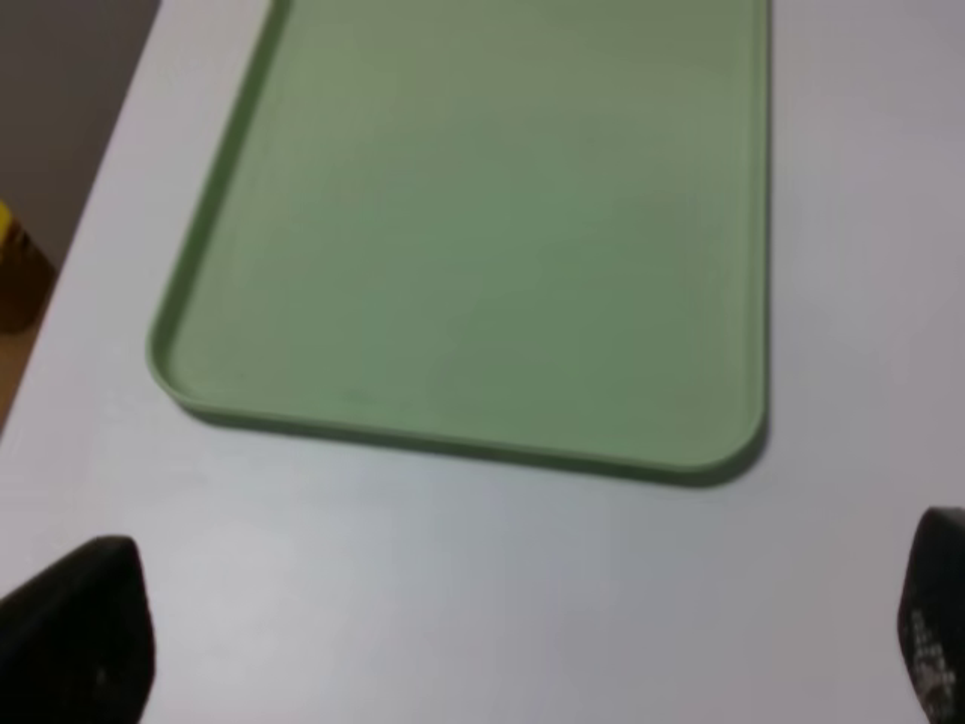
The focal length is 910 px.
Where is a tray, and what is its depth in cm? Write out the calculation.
Location: (483, 227)
Edges: (188, 237), (764, 242)
Apparent span = √((764 - 188)² + (242 - 237)²) = 576 px
Actual span ≈ 27.2 cm
Depth = focal length × actual span / apparent span = 910 × 27.2 / 576 = 43.0 cm
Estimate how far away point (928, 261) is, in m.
0.42
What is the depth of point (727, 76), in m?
0.49
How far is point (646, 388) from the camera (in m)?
0.40
